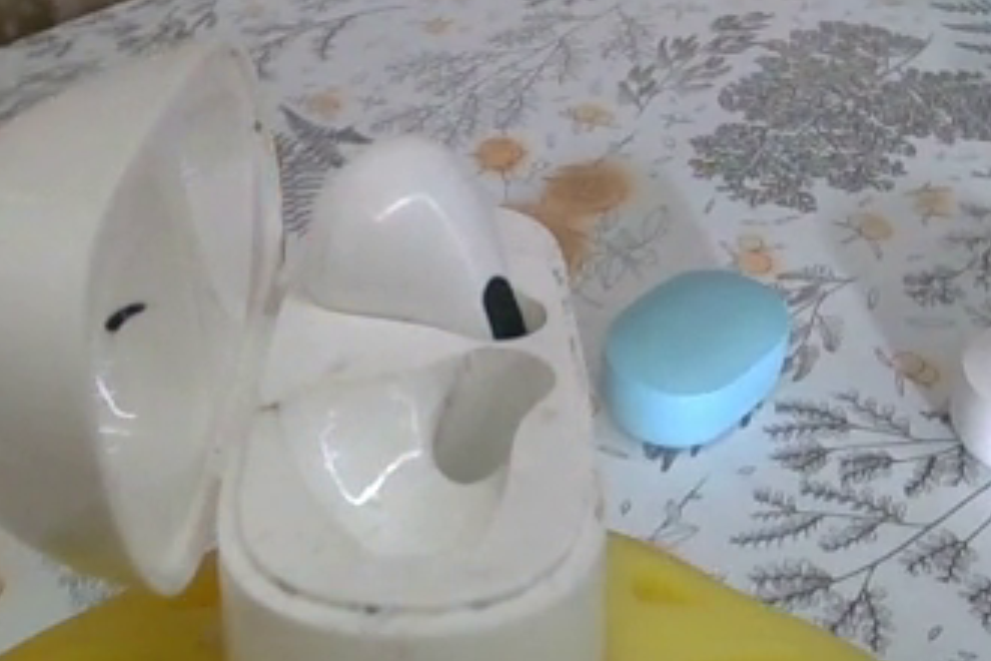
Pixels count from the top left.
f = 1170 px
**Question:** How wide is the seated earbud where the fingers would close on it?
**Answer:** 1.3 centimeters

**Question:** Check which of the lid and the seated earbud is farther from the camera.
a) the lid b) the seated earbud
**Answer:** b) the seated earbud

**Question:** From this vantage point, how far off is the white charging case?
a) 5.3 centimeters b) 3.2 centimeters
**Answer:** a) 5.3 centimeters

